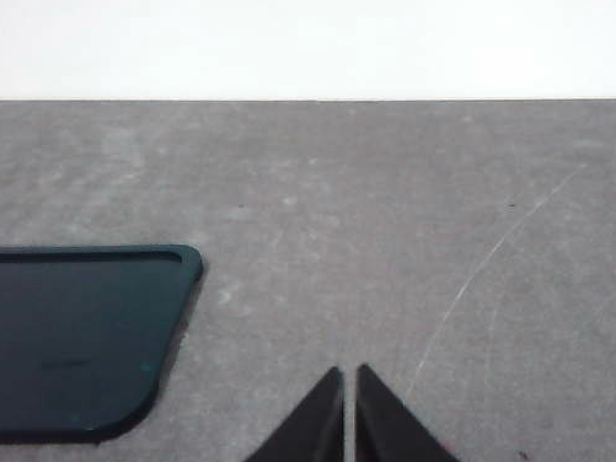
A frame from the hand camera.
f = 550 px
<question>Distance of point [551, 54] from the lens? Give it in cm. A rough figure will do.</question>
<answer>66 cm</answer>
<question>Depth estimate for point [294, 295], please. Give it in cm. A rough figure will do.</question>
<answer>35 cm</answer>
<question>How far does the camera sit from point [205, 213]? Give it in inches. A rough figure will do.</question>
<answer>18 in</answer>
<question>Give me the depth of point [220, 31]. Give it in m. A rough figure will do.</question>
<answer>0.68 m</answer>
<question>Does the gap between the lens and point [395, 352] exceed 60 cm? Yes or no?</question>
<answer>no</answer>
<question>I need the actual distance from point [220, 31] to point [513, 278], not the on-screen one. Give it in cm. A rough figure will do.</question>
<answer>48 cm</answer>
